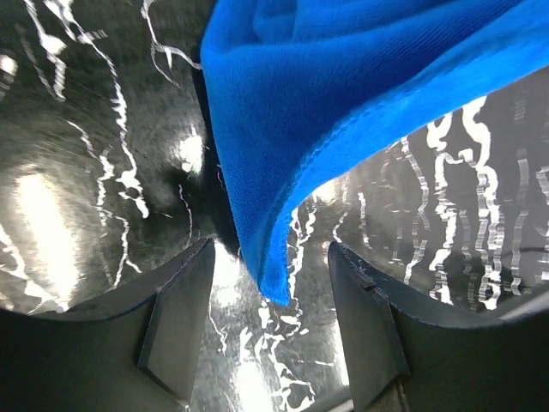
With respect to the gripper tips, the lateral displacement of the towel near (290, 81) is 0.7 cm right.
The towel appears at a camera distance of 13.5 cm.
